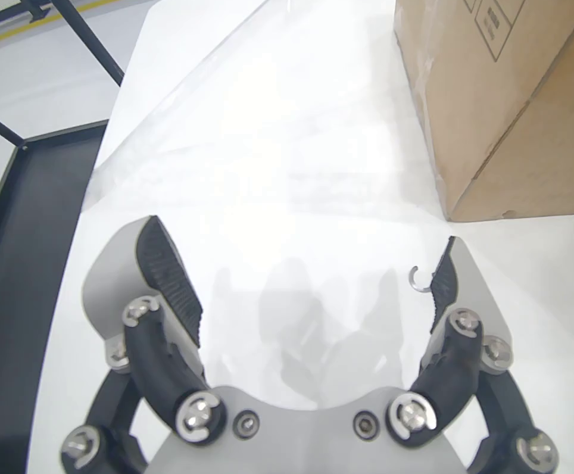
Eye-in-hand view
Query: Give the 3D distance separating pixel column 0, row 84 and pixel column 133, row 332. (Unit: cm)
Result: 238.3
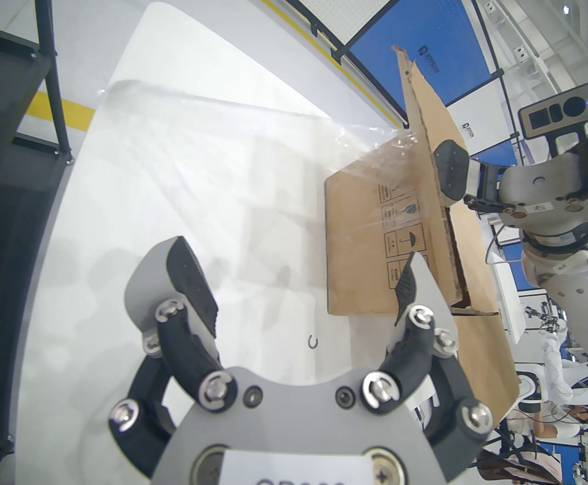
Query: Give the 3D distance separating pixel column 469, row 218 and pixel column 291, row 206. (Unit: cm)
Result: 36.4
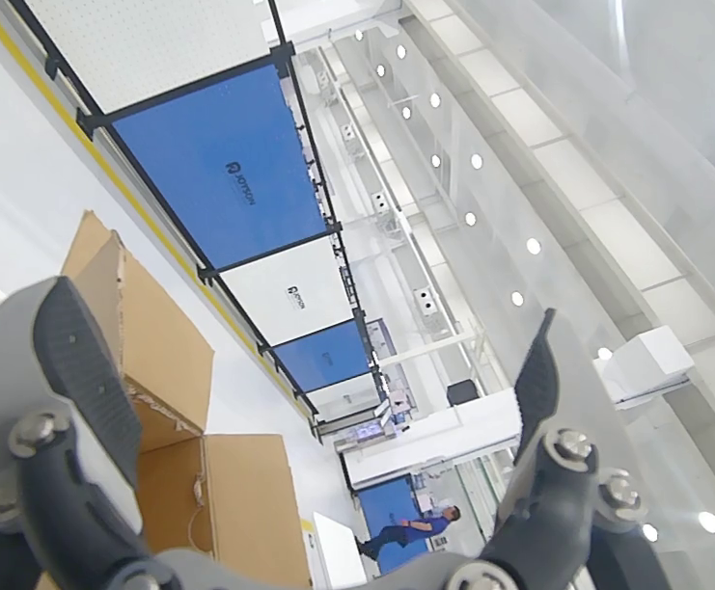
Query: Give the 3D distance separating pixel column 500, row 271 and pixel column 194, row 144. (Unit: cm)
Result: 635.2
